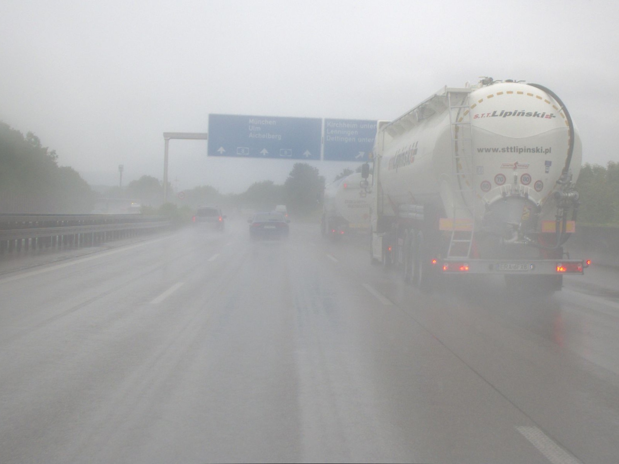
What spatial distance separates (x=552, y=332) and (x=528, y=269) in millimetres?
1139

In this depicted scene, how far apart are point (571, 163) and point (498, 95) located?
158 cm

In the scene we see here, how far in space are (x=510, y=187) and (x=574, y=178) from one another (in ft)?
3.48

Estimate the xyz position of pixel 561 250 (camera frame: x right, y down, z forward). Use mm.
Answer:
(4051, 299, 21344)

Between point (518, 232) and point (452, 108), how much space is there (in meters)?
2.25

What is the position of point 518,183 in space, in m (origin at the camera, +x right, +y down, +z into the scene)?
(3.30, -0.77, 20.94)

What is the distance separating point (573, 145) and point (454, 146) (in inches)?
74.2

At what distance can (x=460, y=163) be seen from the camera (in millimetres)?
21374

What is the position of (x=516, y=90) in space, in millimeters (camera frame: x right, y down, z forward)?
(3287, -2236, 21070)

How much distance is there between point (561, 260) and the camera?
21354 millimetres

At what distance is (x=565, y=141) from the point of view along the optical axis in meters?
21.0

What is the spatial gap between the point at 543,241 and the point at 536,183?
3.37 feet

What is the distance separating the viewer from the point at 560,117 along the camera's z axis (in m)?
21.0

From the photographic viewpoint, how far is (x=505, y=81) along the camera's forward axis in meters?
21.0

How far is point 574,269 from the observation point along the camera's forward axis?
21.1 meters

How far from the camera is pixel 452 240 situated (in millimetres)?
21375

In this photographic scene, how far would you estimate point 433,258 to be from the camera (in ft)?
69.8

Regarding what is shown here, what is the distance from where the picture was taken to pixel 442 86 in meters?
21.2
